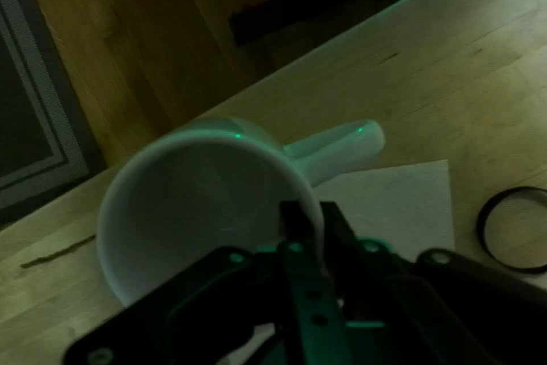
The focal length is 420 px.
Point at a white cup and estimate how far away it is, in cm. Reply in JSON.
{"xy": [198, 190], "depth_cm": 20.4}
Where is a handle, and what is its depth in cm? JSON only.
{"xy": [338, 150], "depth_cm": 17.5}
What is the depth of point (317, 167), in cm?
17.3
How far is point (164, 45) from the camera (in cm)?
117.3
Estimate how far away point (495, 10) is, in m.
0.261
